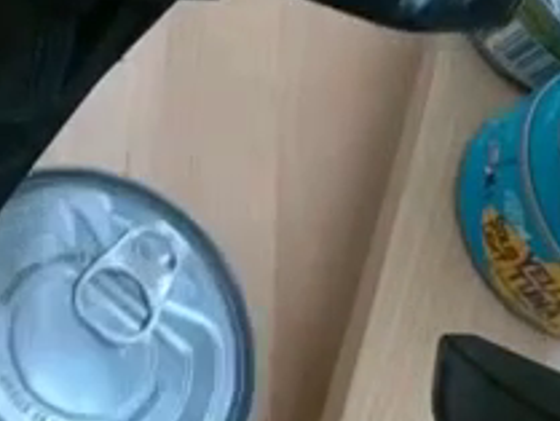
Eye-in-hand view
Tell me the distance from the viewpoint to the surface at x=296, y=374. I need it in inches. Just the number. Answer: 12.6
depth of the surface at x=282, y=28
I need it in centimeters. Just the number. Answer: 36.9
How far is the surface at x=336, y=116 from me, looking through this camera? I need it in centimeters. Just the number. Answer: 36.7
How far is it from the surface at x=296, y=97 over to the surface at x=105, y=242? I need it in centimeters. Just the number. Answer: 16.4
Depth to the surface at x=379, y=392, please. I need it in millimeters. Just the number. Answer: 282
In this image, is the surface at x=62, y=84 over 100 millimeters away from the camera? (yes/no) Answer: Yes
